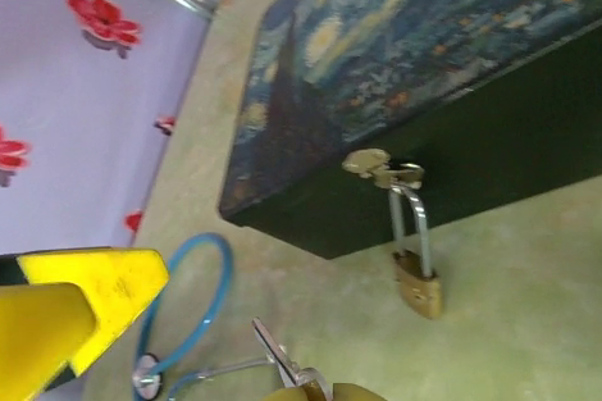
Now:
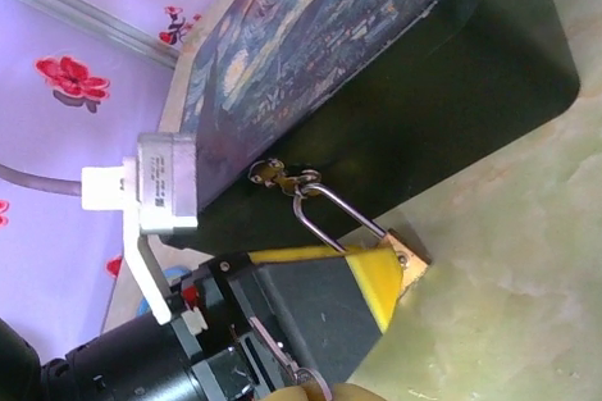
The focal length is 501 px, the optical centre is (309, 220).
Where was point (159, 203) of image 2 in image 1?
moved
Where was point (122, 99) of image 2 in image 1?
[153, 47]
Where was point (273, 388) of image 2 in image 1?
out of view
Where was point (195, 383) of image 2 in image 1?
hidden
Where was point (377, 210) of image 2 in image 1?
[466, 212]
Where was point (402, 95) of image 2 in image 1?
[553, 99]
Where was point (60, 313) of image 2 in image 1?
hidden
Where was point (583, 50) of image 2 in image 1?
out of view
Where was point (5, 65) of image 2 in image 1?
out of view
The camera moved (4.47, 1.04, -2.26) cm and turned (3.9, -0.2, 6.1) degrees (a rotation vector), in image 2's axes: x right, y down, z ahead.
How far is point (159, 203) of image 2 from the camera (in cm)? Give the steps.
In image 1: it moved, so can't triangulate
Estimated depth ≈ 19.7 cm
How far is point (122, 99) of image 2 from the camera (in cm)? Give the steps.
In image 1: (153, 47)
Lens distortion: small
Corrected for the turn = (153, 47) rotated by (-3.9, 0.2, -6.1) degrees = (143, 101)
Disparity in x = 143 - 122 = 21 px
Pixels from centre = 143 - 309 = -166 px
Depth = (focal length * move right - pixels from centre * move ahead) / disparity = (501 * 4.47 - (-166) * (-2.26)) / 21 = (2239.47 - 375.16) / 21 = 1864.31 / 21 = 88.8 cm
